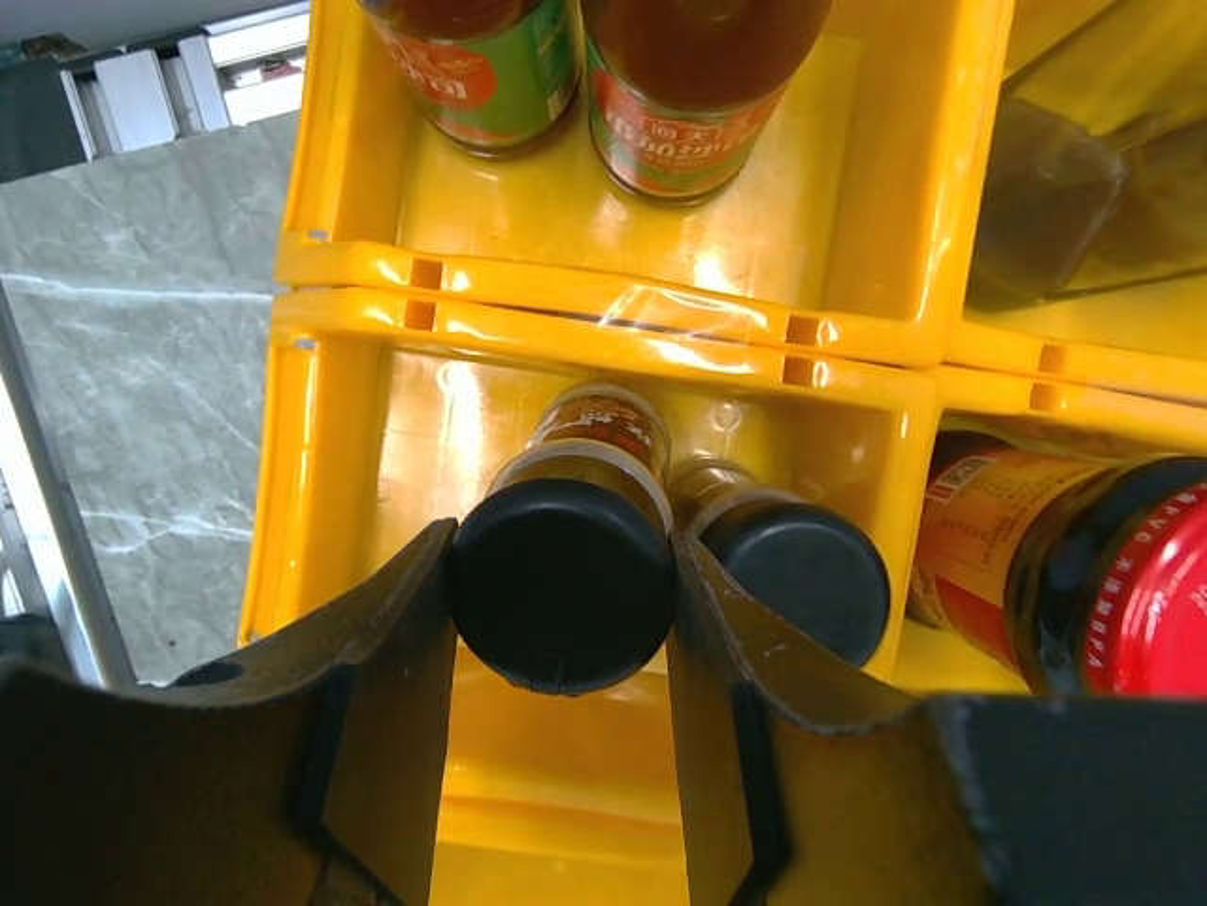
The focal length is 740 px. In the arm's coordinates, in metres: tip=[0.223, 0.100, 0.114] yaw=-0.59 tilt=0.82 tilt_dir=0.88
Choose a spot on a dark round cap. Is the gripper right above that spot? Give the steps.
Dark round cap: at (559, 574)
Where the gripper would land: (571, 545)
Error right in the image: about -0.004 m
Error up in the image: about 0.000 m
Image right, in the arm's axes = (cos(yaw), sin(yaw)) = (cos(-0.59), sin(-0.59)) = (0.831, -0.556)
Image up, in the arm's axes = (-sin(yaw), cos(yaw)) = (0.556, 0.831)
Move = error right * image right + error up * image up = -0.004 * (0.831, -0.556) + 0.000 * (0.556, 0.831) = (-0.003, 0.002) m
Goal = tip + move = (0.223, 0.100) + (-0.003, 0.002) = (0.220, 0.102) m
Length of the move = sqrt((-0.003)^2 + 0.002^2) = 0.004 m
Lined up (within 0.02 m)? 0.004 < 0.02, so yes
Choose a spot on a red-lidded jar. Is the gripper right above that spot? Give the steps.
Red-lidded jar: at (1066, 565)
Where the gripper would land: (571, 545)
Error right in the image: about 0.098 m
Error up in the image: about -0.002 m
Image right, in the arm's axes = (cos(yaw), sin(yaw)) = (cos(-0.59), sin(-0.59)) = (0.831, -0.556)
Image up, in the arm's axes = (-sin(yaw), cos(yaw)) = (0.556, 0.831)
Move = error right * image right + error up * image up = 0.098 * (0.831, -0.556) + (-0.002) * (0.556, 0.831) = (0.080, -0.056) m
Goal = tip + move = (0.223, 0.100) + (0.080, -0.056) = (0.303, 0.044) m
Length of the move = sqrt(0.080^2 + (-0.056)^2) = 0.098 m
Lined up (within 0.02 m)? 0.098 >= 0.02, so no
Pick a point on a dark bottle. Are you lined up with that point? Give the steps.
Dark bottle: at (493, 65)
Where the gripper would land: (571, 545)
Error right in the image: about -0.017 m
Error up in the image: about 0.109 m
Image right, in the arm's axes = (cos(yaw), sin(yaw)) = (cos(-0.59), sin(-0.59)) = (0.831, -0.556)
Image up, in the arm's axes = (-sin(yaw), cos(yaw)) = (0.556, 0.831)
Move = error right * image right + error up * image up = -0.017 * (0.831, -0.556) + 0.109 * (0.556, 0.831) = (0.046, 0.100) m
Goal = tip + move = (0.223, 0.100) + (0.046, 0.100) = (0.269, 0.200) m
Length of the move = sqrt(0.046^2 + 0.100^2) = 0.110 m
Lined up (within 0.02 m)? 0.110 >= 0.02, so no
